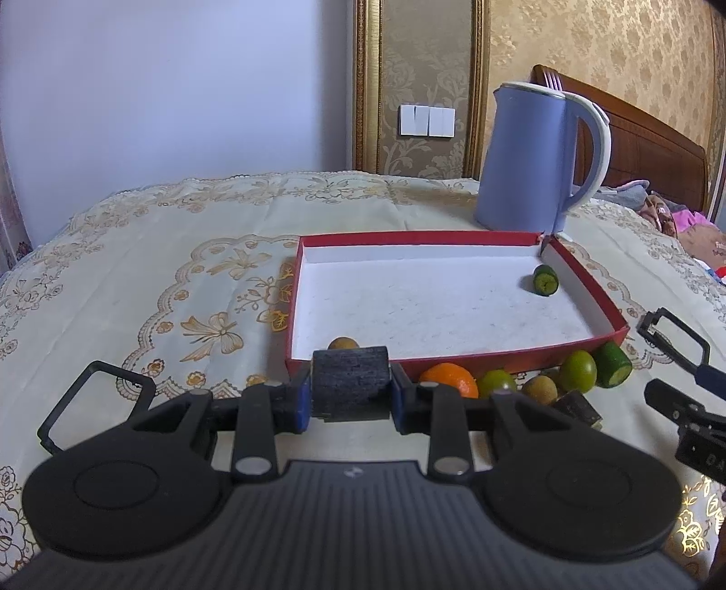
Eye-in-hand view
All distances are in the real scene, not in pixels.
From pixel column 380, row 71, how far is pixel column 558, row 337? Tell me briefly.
The distance is about 0.803 m.
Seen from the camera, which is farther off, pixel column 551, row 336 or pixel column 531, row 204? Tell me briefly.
Pixel column 531, row 204, I'd say.
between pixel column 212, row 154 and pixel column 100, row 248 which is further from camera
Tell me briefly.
Pixel column 212, row 154 is the farther one.
